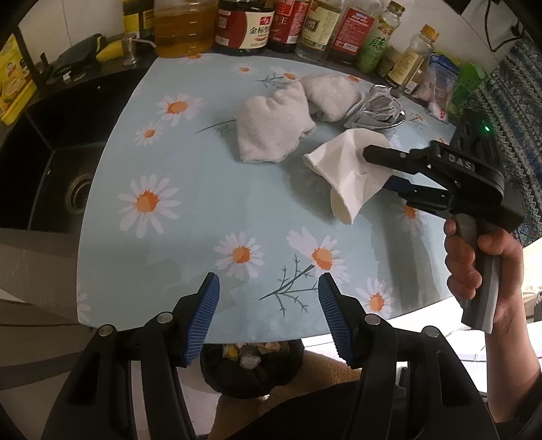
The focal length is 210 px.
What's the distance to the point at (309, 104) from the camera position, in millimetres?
Close to 233 millimetres.
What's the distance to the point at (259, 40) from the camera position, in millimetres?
Close to 275 millimetres.
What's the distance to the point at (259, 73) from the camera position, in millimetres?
Close to 281 millimetres.
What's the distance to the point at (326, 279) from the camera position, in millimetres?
Close to 108 millimetres.
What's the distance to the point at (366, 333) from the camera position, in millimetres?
Close to 67 millimetres.
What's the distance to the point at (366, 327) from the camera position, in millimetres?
Close to 68 millimetres.
